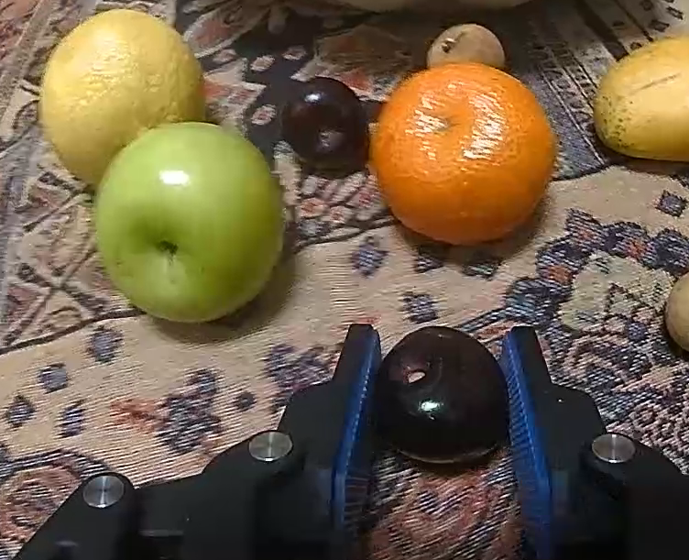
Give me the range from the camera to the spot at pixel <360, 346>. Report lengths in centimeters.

11.3 cm

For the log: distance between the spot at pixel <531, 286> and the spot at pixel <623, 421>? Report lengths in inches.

1.7 in

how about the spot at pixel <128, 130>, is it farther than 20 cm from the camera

Nope

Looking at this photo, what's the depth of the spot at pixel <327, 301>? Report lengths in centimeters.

14.5 cm

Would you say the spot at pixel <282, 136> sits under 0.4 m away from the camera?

Yep

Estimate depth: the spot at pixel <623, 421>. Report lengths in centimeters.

11.8 cm

